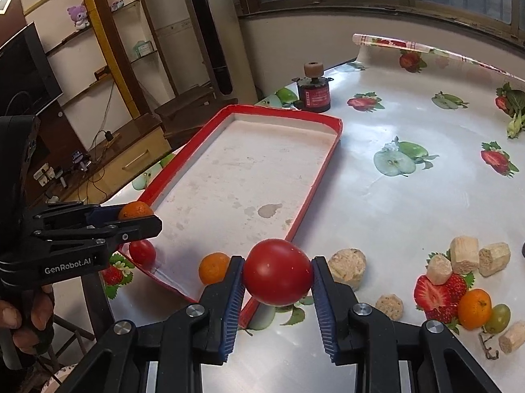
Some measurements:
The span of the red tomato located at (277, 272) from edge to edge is 0.031 m.
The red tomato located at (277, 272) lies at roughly 0.102 m from the camera.
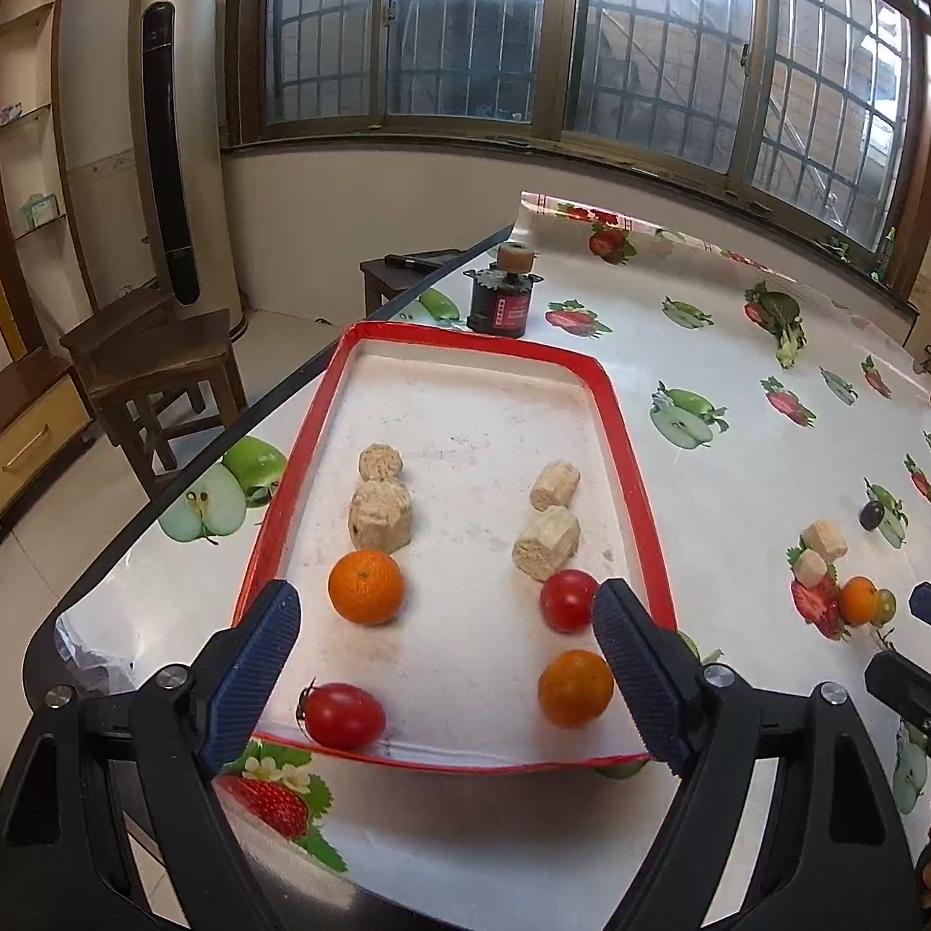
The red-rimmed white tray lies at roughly 0.320 m from the camera.
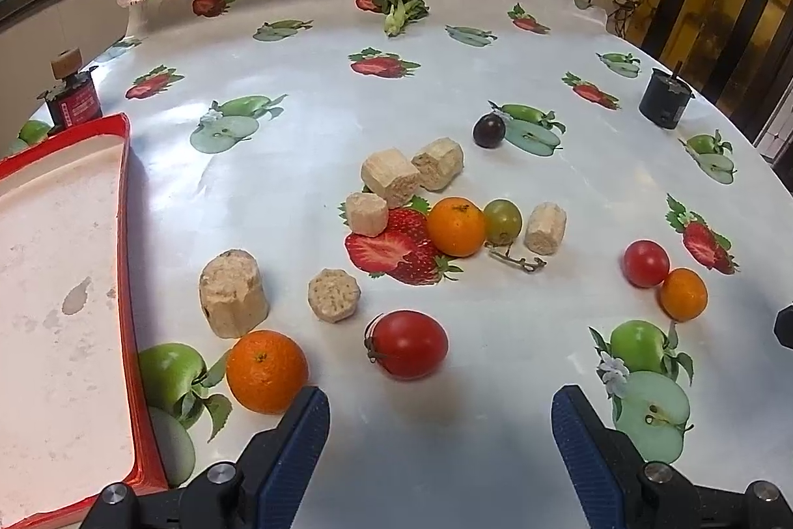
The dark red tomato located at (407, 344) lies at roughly 0.168 m from the camera.
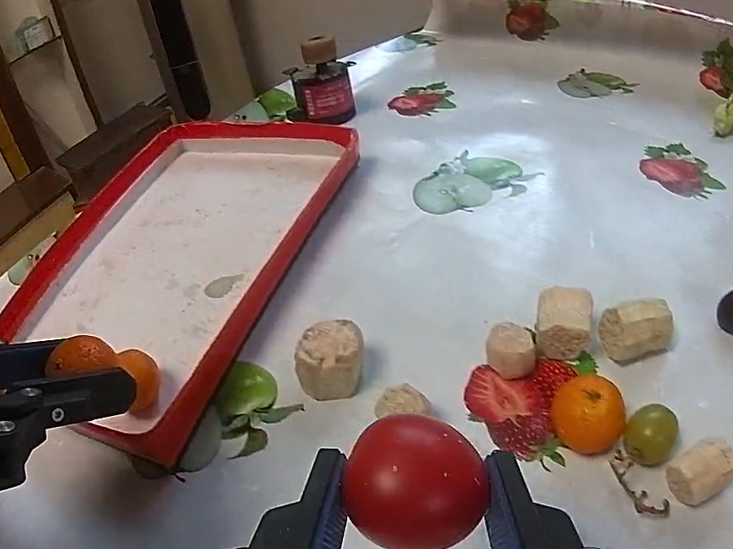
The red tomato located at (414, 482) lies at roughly 0.102 m from the camera.
